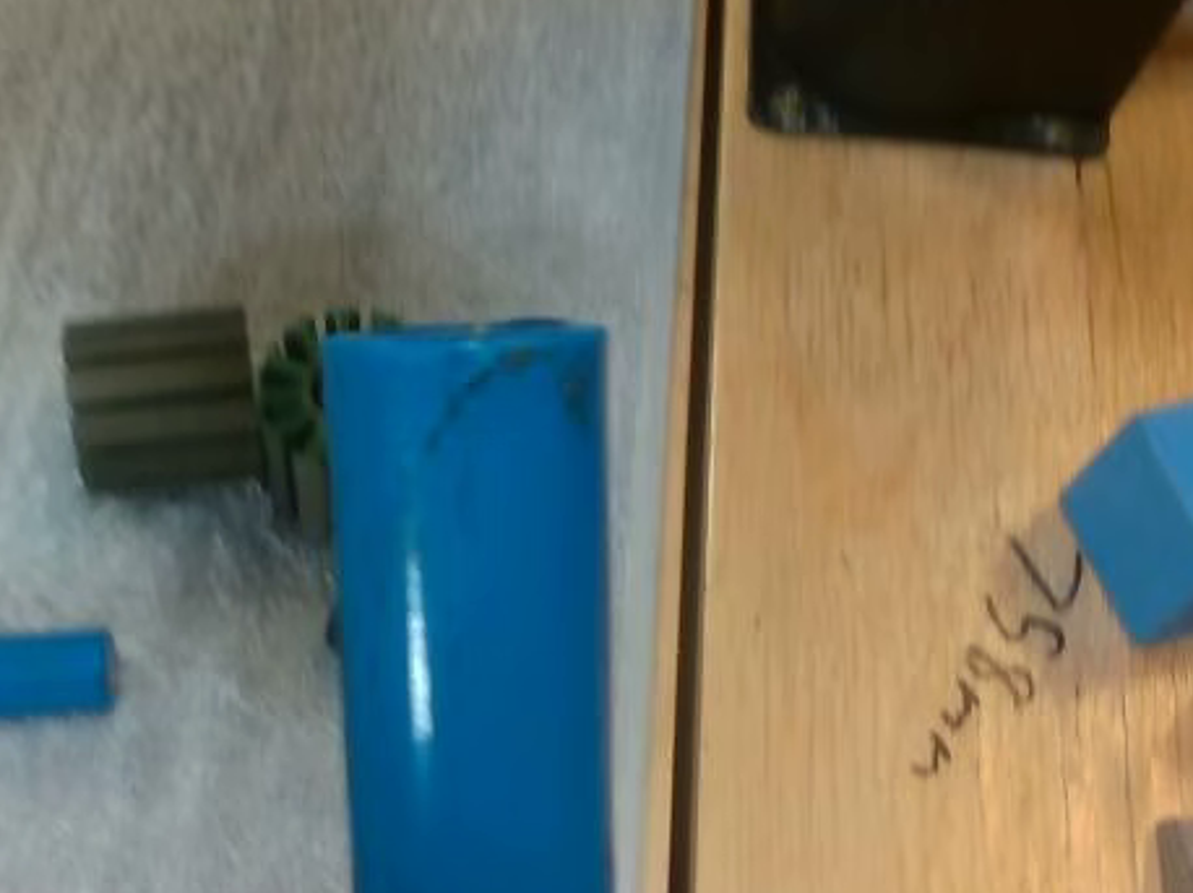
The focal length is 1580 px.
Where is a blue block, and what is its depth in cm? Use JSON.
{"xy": [1150, 514], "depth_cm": 34.6}
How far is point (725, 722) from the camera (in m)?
0.352
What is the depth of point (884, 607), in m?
0.363
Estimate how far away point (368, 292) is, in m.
0.393
